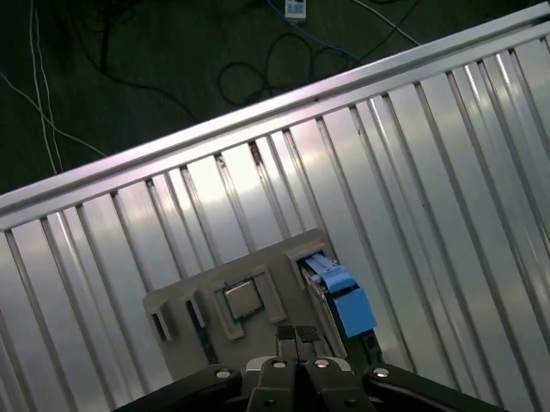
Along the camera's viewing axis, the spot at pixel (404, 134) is 385 mm out.
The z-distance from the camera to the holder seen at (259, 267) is 359 mm.
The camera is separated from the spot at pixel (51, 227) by 366 mm.
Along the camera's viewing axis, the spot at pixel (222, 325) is 361 mm out.
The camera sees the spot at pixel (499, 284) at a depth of 384 mm.
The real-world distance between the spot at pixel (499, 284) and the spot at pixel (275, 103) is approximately 326 mm.
